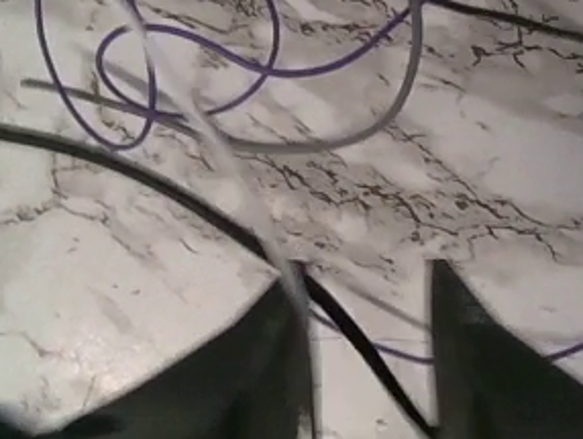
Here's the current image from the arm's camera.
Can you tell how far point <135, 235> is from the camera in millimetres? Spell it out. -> two hundred seventy millimetres
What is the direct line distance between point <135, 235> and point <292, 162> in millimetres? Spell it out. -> fifty-nine millimetres
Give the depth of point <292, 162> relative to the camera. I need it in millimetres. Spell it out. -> two hundred fifty millimetres
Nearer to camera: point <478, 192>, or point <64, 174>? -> point <478, 192>
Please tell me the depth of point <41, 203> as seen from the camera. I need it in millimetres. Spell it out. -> two hundred eighty-three millimetres
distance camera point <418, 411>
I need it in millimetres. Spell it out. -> two hundred thirty-five millimetres
